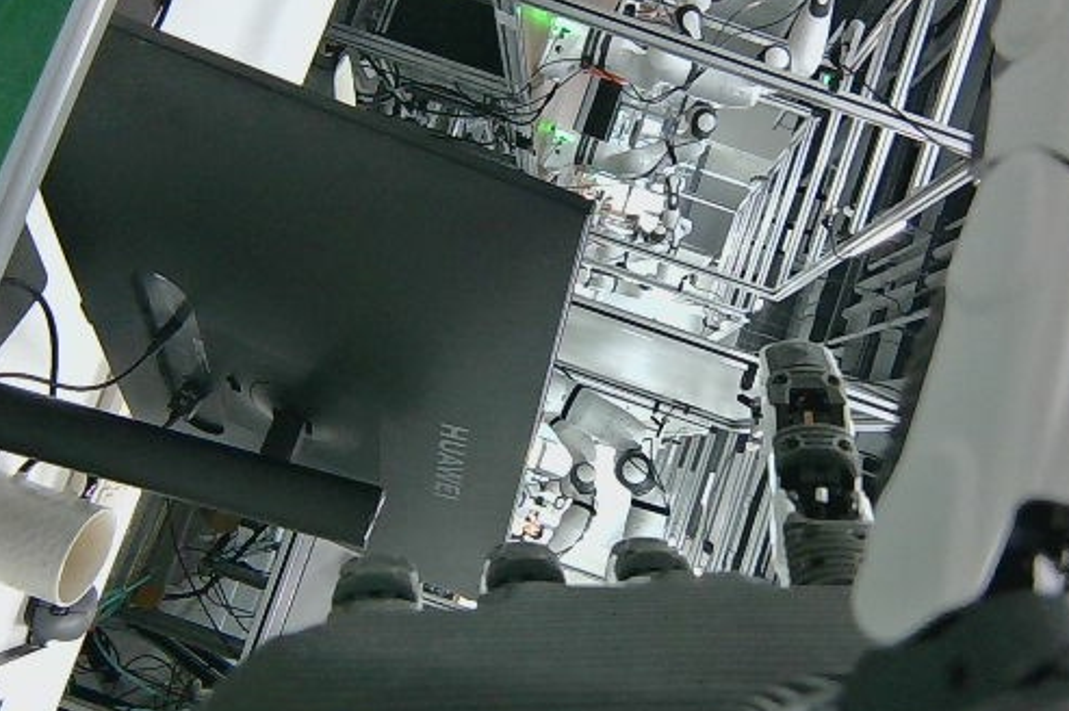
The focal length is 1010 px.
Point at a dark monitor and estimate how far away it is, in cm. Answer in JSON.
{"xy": [371, 276], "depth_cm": 54.2}
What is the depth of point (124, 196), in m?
0.558
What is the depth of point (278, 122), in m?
0.481
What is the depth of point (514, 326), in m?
0.538
